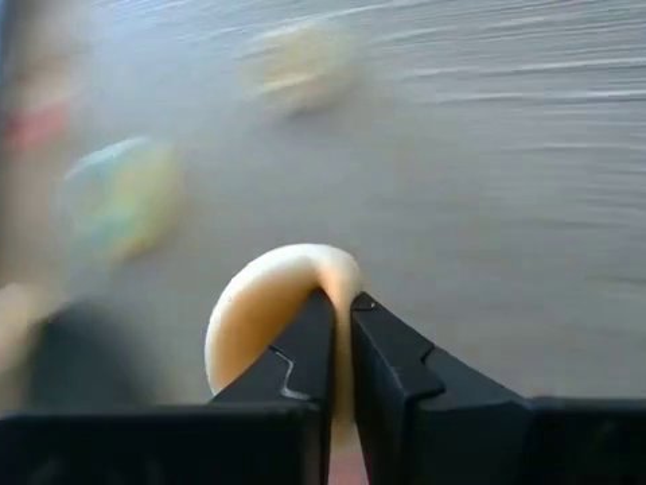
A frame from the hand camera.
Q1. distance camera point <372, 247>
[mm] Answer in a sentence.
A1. I'd say 234 mm.

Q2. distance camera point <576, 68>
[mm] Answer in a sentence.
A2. I'd say 185 mm.

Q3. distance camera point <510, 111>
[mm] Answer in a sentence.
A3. I'd say 199 mm.

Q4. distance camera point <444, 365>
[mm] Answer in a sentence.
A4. I'd say 70 mm.

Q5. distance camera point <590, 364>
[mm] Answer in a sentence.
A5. I'd say 173 mm.

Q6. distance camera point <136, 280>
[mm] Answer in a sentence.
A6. I'd say 355 mm.

